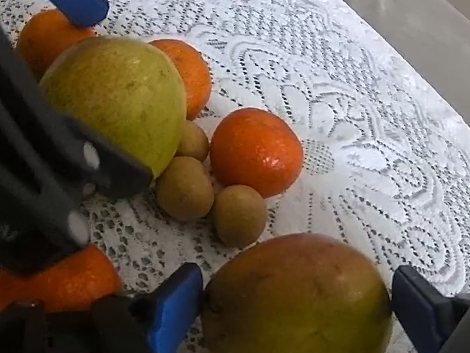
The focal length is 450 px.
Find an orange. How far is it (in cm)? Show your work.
Position in the image: (256, 151)
Opposite edges: (211, 138), (302, 165)
Size in pixels = √((302 − 211)² + (165 − 138)²) = 95 px
Physical size ≈ 4.5 cm
Depth = focal length × physical size / size in pixels = 450 × 4.5 / 95 = 21.3 cm
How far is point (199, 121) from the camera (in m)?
0.251
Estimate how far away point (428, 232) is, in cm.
30.0
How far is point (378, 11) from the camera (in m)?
0.632
